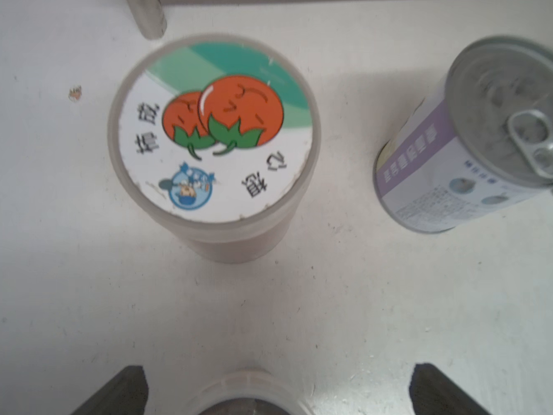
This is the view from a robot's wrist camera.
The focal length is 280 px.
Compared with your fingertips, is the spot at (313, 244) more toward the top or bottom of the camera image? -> top
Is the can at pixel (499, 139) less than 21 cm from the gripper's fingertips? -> yes
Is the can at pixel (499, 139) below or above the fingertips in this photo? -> above
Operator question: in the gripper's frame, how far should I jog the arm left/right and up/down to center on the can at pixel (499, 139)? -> right by 10.7 cm / up by 5.8 cm
